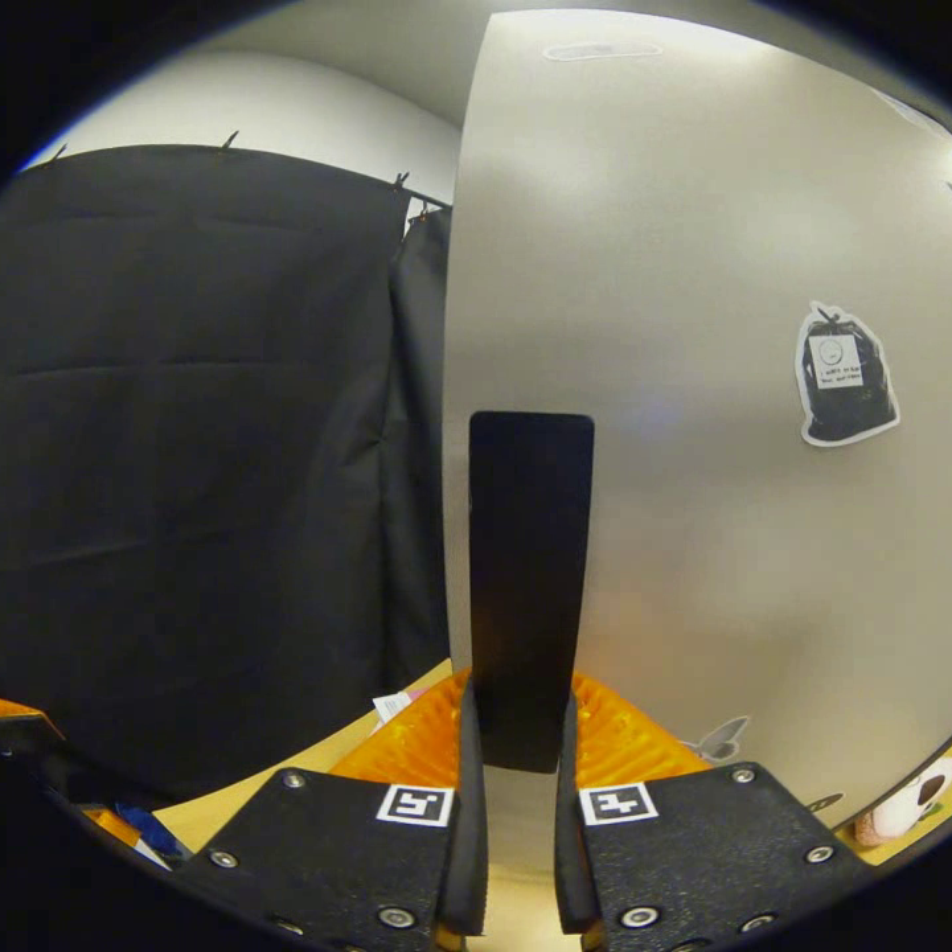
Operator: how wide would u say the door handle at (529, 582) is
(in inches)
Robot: 1.3 inches
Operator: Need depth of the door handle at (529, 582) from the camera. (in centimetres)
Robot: 11.6 centimetres
